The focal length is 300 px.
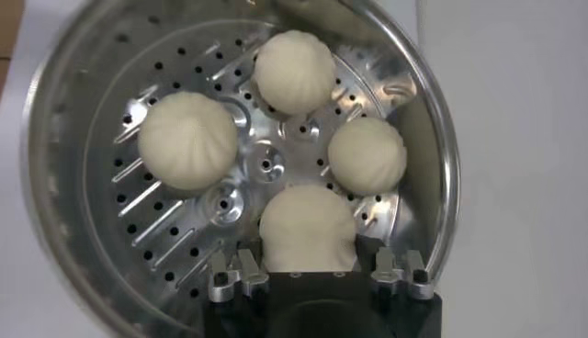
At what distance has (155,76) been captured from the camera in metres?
0.255

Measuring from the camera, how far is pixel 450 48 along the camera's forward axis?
1.647 ft

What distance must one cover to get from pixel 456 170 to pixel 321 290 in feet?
0.562

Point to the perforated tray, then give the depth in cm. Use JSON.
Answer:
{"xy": [185, 234], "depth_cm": 23.8}

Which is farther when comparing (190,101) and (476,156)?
(476,156)

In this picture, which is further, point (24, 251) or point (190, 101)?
point (24, 251)

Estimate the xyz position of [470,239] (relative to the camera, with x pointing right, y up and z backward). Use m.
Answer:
(0.250, -0.093, -0.430)

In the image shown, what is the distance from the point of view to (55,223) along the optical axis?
15.9 centimetres

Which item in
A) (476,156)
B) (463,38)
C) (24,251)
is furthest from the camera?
(463,38)

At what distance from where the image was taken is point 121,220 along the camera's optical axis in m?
0.224

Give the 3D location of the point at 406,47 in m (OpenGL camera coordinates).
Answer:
(0.099, 0.114, -0.270)

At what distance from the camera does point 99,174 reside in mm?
224

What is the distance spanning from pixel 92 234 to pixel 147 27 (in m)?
0.164

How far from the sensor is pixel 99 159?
227mm

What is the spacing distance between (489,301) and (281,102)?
1.236 feet

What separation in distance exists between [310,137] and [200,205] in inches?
4.66

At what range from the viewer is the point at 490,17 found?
44.2cm

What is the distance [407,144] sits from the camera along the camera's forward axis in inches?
11.35
